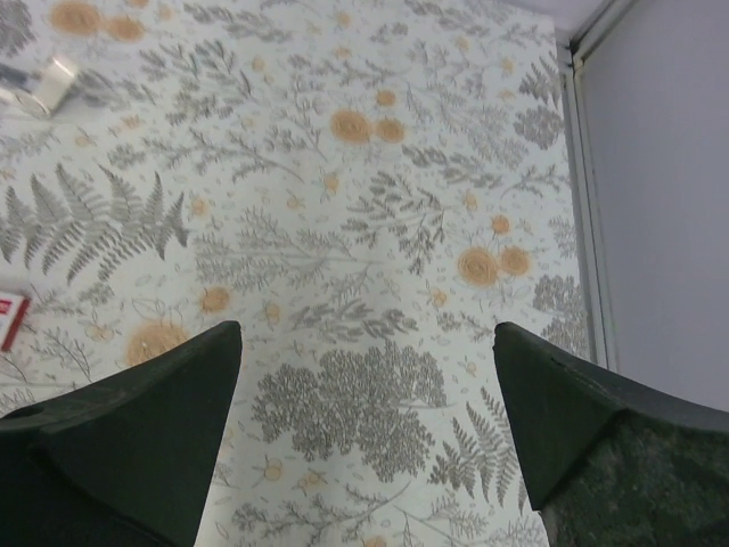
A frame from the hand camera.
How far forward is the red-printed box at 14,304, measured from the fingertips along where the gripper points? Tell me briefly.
4.0 inches in the pointing direction.
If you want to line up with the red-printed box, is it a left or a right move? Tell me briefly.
Looks like left.
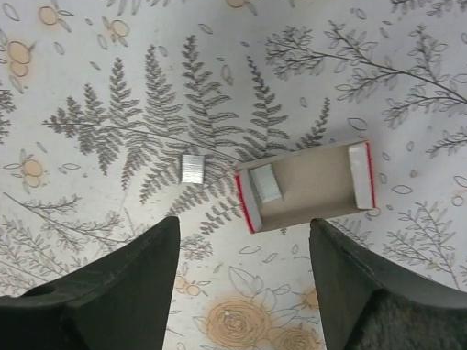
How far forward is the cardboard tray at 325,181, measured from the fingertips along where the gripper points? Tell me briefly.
1.6 inches in the pointing direction.
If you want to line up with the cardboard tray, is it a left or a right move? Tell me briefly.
Looks like right.
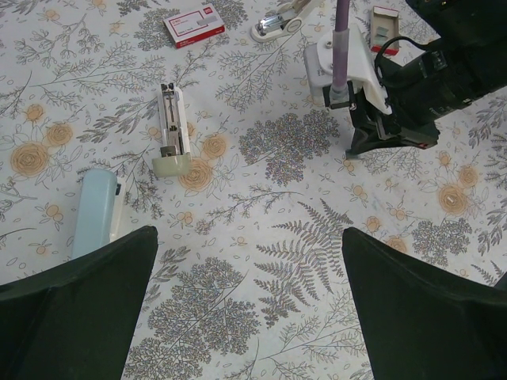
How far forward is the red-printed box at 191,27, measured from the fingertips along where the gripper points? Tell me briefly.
12.9 inches in the pointing direction.
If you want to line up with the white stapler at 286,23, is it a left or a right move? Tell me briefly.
Looks like right.
